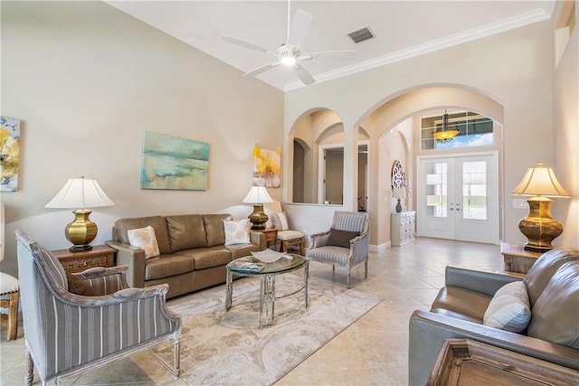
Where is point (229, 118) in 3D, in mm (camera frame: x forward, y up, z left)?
(4805, 1334, 1082)

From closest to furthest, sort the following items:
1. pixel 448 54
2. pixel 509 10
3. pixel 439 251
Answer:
pixel 509 10, pixel 448 54, pixel 439 251

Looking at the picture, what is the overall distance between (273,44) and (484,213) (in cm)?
691

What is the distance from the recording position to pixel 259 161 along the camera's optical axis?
5.34 meters

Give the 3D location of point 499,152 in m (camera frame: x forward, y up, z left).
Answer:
(6.93, 1.06, -5.45)

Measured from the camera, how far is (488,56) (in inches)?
149

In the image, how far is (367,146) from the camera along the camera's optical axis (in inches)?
250

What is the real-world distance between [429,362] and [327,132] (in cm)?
630

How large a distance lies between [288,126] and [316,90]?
3.12ft

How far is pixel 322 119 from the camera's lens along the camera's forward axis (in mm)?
7078

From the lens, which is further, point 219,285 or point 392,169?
point 392,169

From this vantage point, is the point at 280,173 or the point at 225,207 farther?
the point at 280,173

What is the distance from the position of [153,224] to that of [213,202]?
1.21m

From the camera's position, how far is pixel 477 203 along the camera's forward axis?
24.0ft

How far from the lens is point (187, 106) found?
4.18 metres

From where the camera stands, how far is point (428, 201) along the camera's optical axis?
820cm

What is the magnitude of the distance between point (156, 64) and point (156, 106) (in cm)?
59

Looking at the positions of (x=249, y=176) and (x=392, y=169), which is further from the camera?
(x=392, y=169)

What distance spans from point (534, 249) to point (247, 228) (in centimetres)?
339

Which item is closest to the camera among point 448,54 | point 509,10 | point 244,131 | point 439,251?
point 509,10

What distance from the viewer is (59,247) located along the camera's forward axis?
2979 mm

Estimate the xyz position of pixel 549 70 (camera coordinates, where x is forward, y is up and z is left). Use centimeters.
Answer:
(336, 153, -327)

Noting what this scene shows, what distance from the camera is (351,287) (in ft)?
12.0
